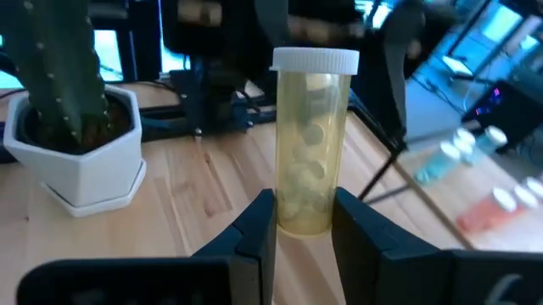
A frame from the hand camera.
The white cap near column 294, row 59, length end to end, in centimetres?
Roughly 2.8 cm.
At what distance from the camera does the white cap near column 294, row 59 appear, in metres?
0.087 m.
